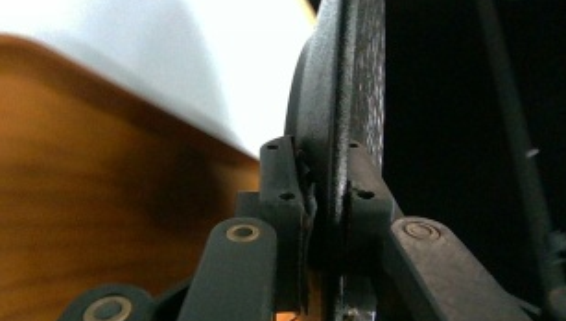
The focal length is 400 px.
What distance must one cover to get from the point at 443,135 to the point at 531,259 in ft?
1.541

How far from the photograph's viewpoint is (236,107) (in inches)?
11.23

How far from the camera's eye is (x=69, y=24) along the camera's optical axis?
0.498 ft

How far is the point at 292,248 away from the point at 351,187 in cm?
1.8

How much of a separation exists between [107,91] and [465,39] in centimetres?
148.4

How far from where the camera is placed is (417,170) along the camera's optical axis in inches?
55.19

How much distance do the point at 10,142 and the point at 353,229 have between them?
105 millimetres

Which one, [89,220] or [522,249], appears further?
[522,249]

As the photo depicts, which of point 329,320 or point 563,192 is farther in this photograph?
point 563,192

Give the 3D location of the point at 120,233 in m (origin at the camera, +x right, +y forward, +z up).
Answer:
(-0.064, 0.155, -0.029)

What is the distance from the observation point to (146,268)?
16.5 cm

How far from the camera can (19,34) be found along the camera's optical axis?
13.1 centimetres

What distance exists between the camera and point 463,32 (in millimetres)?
1404

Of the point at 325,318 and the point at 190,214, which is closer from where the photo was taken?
the point at 325,318

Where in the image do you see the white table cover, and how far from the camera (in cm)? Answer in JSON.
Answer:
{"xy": [109, 19], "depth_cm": 17.4}

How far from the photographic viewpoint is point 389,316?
0.249 ft

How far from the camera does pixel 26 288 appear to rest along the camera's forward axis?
11.6 cm

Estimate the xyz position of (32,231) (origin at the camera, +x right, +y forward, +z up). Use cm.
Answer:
(-7.7, 12.0, -2.2)
